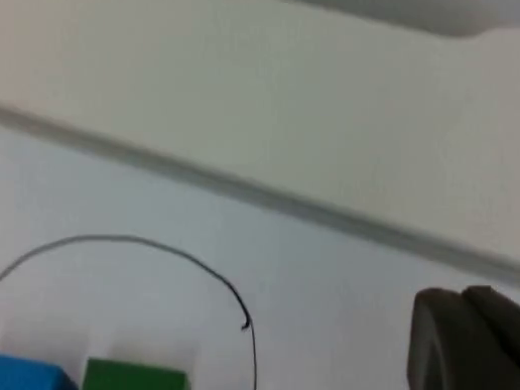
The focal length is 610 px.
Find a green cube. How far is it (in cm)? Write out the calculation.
Position in the image: (104, 375)
Edges: (85, 374), (184, 374)
Size in the image = 184 − 85 = 99 px
Real size ≈ 5.0 cm
Depth = focal length × real size / size in the image = 610 × 5.0 / 99 = 30.8 cm
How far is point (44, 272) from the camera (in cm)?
39.1
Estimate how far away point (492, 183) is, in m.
0.424
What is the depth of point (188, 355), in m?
0.366
